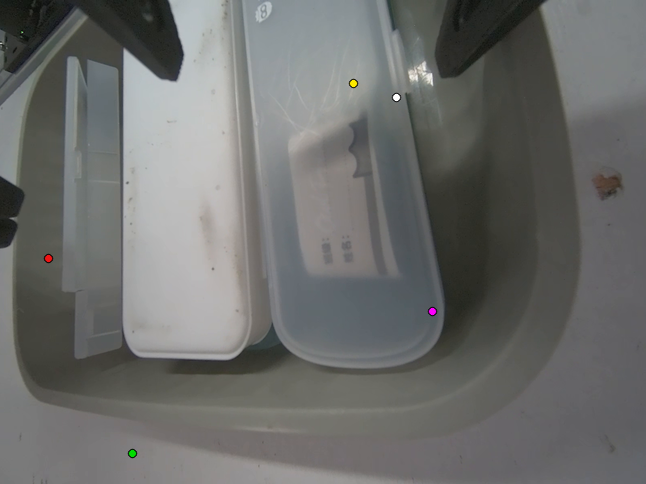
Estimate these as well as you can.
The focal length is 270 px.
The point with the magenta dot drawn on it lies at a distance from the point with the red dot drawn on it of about 11.3 inches.
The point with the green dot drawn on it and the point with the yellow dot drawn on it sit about 13.4 inches from each other.
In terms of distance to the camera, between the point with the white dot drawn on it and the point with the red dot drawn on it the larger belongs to the point with the red dot drawn on it.
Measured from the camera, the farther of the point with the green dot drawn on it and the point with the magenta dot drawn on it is the point with the green dot drawn on it.
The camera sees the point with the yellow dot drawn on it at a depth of 4.7 inches.
